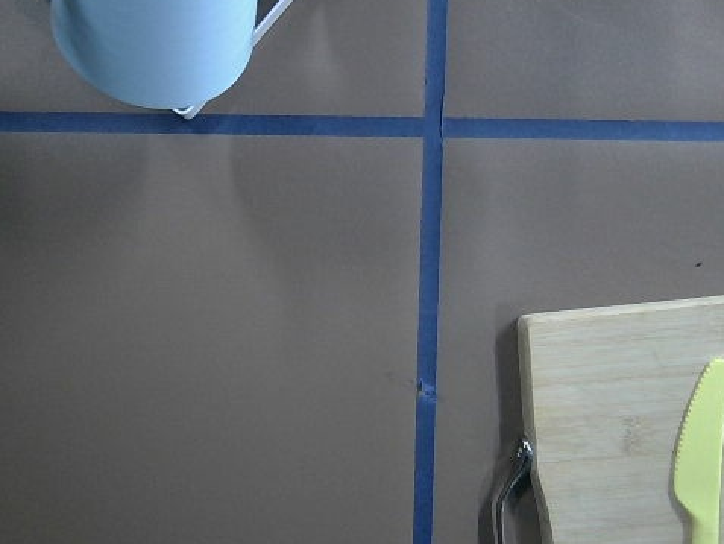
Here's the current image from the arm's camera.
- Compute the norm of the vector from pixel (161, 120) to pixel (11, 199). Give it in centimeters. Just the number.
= 8.5
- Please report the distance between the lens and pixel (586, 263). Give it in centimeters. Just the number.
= 36.5
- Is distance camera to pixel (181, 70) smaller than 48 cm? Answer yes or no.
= Yes.
